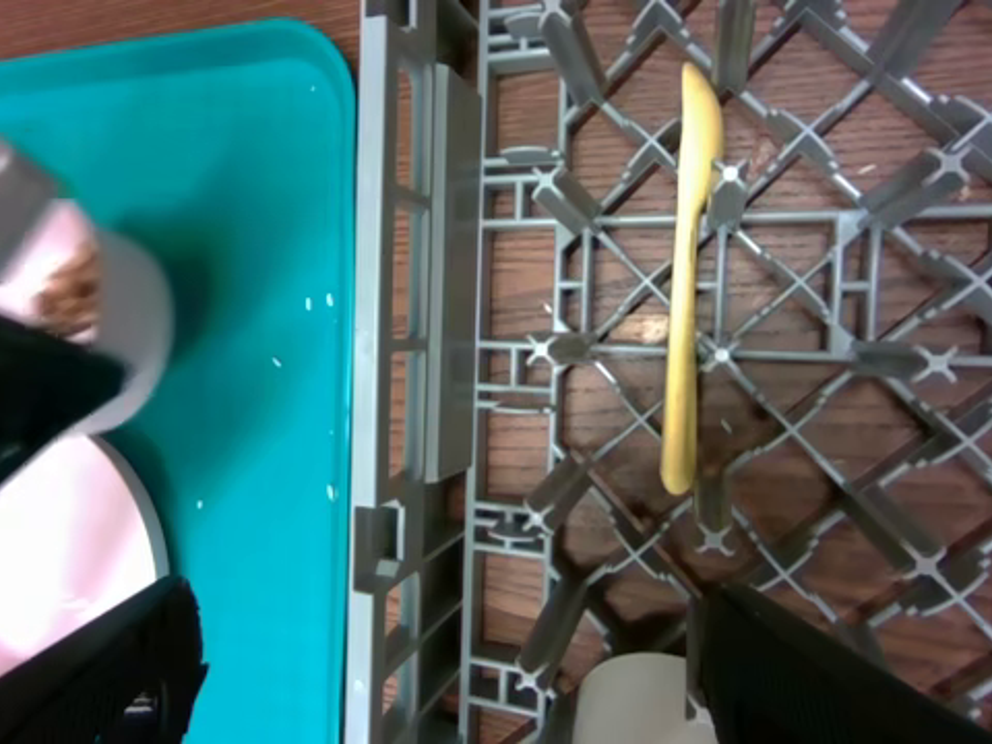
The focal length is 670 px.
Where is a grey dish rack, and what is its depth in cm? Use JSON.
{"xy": [416, 311], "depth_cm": 25.3}
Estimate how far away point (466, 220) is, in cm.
27.5
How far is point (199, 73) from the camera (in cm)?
36.0
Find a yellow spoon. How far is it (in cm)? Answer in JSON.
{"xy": [683, 311], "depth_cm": 24.6}
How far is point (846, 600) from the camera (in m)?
0.26
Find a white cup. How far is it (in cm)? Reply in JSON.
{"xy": [641, 709], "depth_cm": 22.6}
